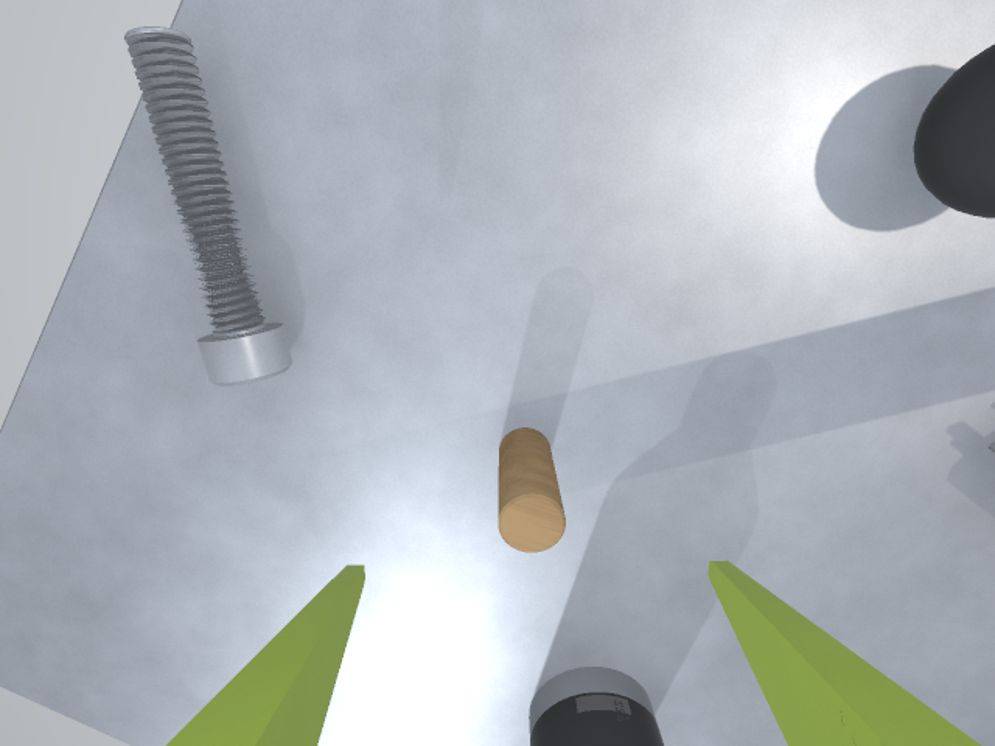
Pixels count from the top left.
My fingers vs the bolt: how far apart, left to right? Round it. Don't use digits. Eleven centimetres to the left.
alignment move for the cylinder? Round it. Don't use digits. Zero centimetres to the left / one centimetre up.
which one closer to gripper, the surface at (146, 544) or the surface at (474, 550)? The surface at (474, 550).
Before approaching the surface at (841, 8), how far must I move horizontally and vertically to be lined up? Round it. Don't use digits. Eleven centimetres to the right / seventeen centimetres up.
wrist camera: gripper needs up or down to point at the bolt? Up.
